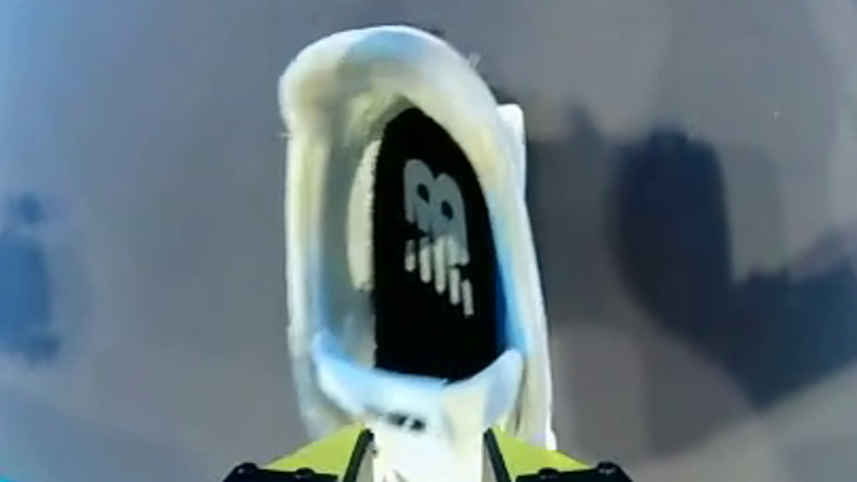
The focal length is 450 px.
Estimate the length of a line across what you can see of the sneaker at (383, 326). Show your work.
Physical size ≈ 7.9 cm
Edges: (288, 335), (544, 313)
Size in pixels = √((544 − 288)² + (335 − 313)²) = 257 px
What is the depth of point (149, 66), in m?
0.214
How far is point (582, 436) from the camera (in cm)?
22.4
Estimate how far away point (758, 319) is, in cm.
20.5
